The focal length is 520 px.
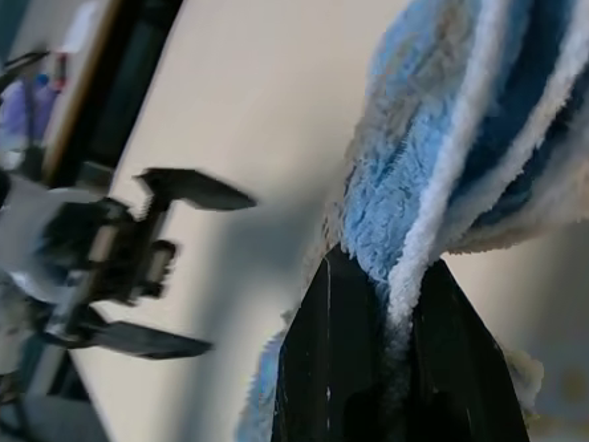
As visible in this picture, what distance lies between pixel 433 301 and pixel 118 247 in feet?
0.73

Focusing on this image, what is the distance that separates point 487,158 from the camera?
3.69 inches

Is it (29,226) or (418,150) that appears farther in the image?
(29,226)

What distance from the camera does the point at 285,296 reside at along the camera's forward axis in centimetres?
38.4

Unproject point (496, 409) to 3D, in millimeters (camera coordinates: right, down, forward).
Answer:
(29, 27, 72)

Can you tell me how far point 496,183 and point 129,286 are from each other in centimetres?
23.3

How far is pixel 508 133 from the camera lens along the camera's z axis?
92mm

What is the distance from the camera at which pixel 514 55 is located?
0.09 metres

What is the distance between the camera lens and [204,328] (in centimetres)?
46.4

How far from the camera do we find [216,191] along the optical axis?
0.980ft

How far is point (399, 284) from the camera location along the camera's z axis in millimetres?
95

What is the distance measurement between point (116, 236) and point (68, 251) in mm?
25

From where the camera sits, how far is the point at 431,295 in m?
0.10

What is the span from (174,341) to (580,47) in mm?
239

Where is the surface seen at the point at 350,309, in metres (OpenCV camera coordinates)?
(0.010, 0.016, 0.092)

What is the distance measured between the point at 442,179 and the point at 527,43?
2.8 cm

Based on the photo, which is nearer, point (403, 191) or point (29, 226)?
point (403, 191)

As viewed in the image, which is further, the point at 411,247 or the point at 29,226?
the point at 29,226

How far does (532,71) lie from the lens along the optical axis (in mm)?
89

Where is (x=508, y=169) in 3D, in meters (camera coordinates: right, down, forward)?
(0.039, -0.009, 0.092)

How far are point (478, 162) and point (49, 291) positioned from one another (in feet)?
0.84
